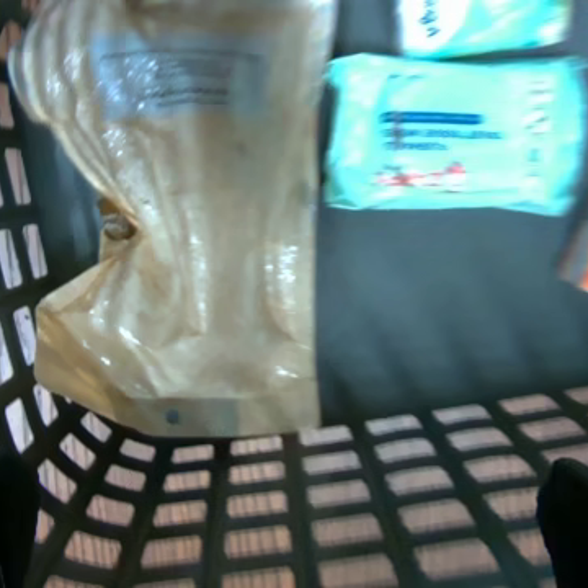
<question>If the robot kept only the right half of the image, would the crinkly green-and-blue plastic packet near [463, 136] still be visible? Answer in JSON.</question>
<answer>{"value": "yes"}</answer>
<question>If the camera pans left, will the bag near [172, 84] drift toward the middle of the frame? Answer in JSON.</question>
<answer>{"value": "yes"}</answer>
